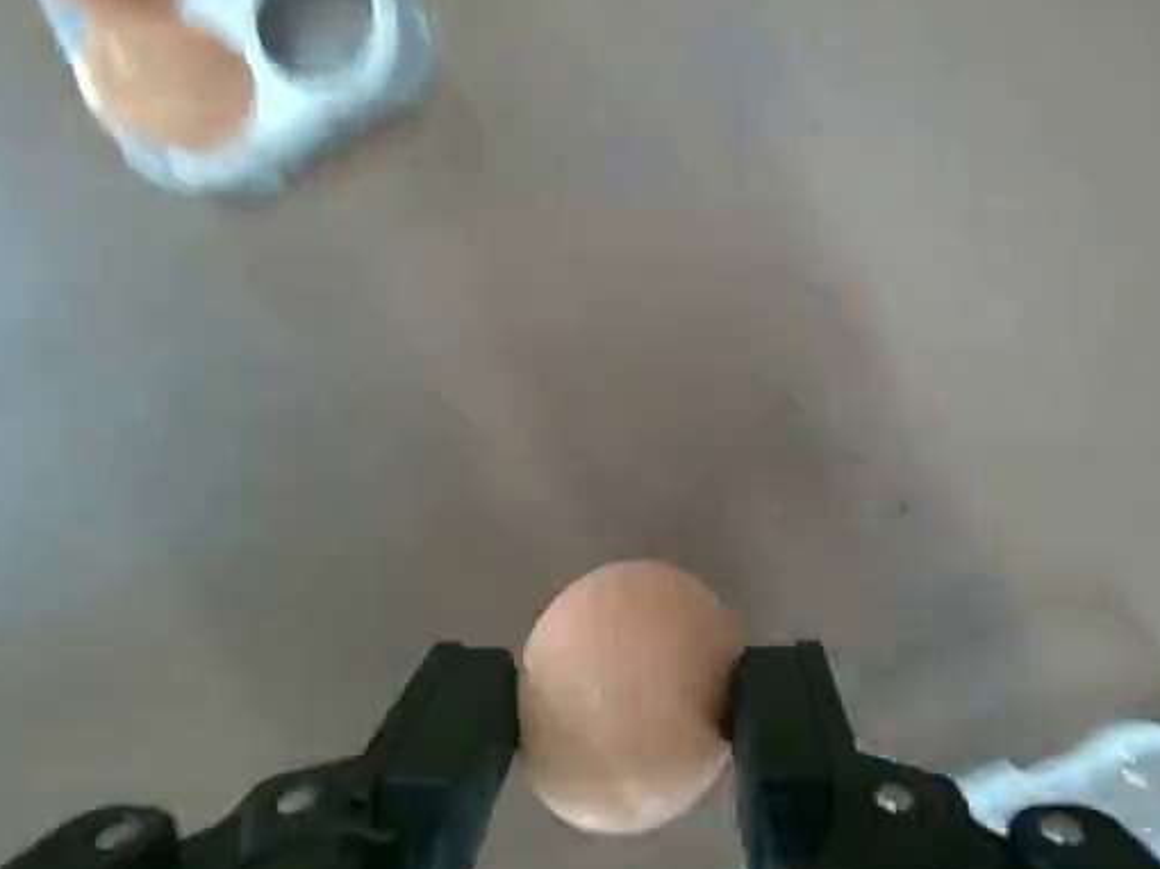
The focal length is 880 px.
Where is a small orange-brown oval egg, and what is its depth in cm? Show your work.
Position in the image: (164, 83)
Endpoints: (138, 138), (188, 23)
Size in pixels = sqrt((188 - 138)^2 + (138 - 23)^2) = 125 px
Physical size ≈ 4.0 cm
Depth = focal length * physical size / size in pixels = 880 * 4.0 / 125 = 28.2 cm
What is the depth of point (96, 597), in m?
0.352
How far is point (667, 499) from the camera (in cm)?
31.4
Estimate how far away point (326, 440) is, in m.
0.327
